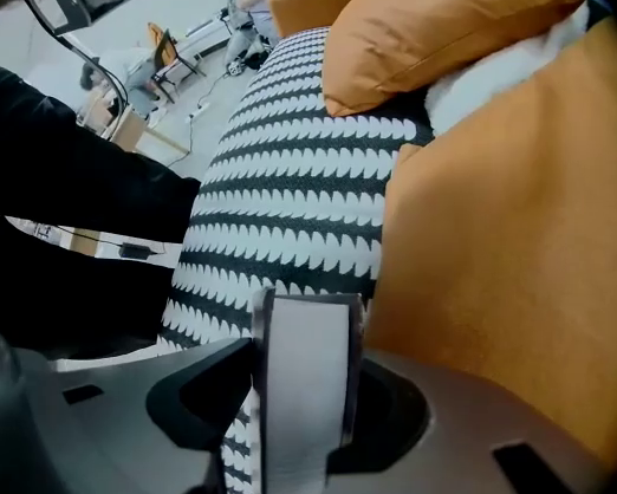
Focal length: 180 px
Point (x=292, y=249) — depth? Don't use digits.
twenty-two centimetres
Point (x=140, y=122) — depth? Don't use digits.
fifty-seven centimetres
Point (x=337, y=285) — depth? Don't use digits.
nineteen centimetres
Point (x=370, y=272) — depth? Don't use digits.
nineteen centimetres
Point (x=215, y=122) — depth? Don't use digits.
eighty-eight centimetres
Point (x=205, y=231) — depth? Don't use digits.
twenty-seven centimetres
In this picture, how far from the camera is point (x=290, y=116)? Don't use digits.
twenty-seven centimetres
